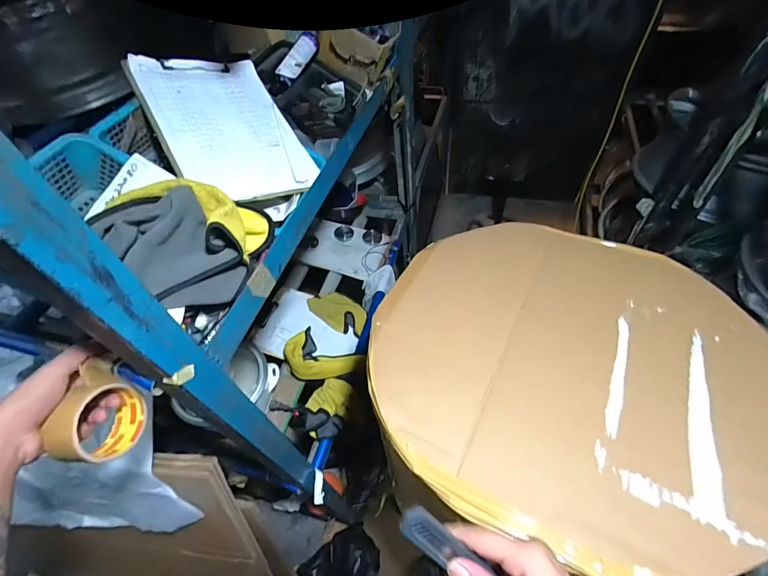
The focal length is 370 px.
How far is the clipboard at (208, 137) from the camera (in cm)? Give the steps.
Edge pixels: (122, 63), (313, 182)
Physical size ≈ 38.0 cm
Size in pixels = √((313 − 122)² + (182 − 63)²) = 225 px
Depth = focal length × physical size ÷ size in pixels = 370 × 38.0 ÷ 225 = 62.5 cm
